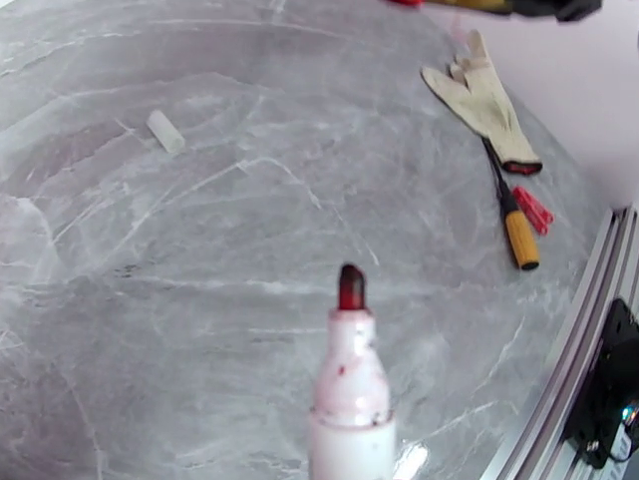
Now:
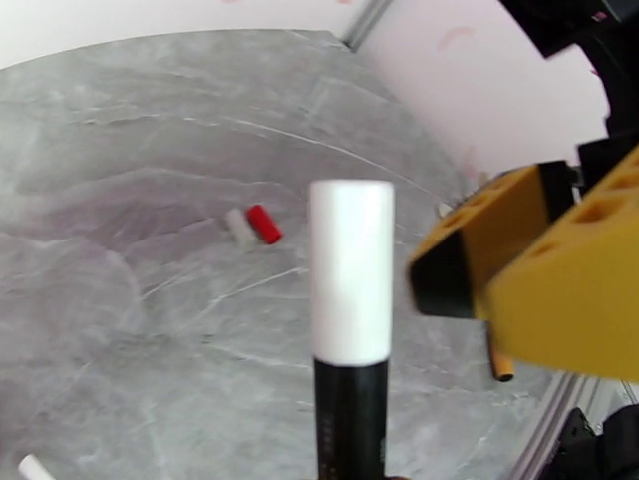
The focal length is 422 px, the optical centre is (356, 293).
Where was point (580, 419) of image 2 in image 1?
[624, 312]
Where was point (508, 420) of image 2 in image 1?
[538, 319]
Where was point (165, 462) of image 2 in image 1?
[96, 432]
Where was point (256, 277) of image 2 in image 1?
[187, 183]
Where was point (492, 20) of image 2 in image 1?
out of view
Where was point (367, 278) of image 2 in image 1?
moved
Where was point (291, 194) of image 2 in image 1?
[230, 81]
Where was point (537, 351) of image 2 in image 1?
moved
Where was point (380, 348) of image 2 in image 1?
moved
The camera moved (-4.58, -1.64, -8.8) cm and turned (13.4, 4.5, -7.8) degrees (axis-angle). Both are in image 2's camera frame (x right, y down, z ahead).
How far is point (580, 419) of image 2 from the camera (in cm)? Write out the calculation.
Match in image 1: (624, 312)
Lens distortion: too large to triangulate
Depth by eye ≈ 50.0 cm
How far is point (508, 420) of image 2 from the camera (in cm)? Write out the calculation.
Match in image 1: (538, 319)
Lens distortion: too large to triangulate
Depth by eye ≈ 43.7 cm
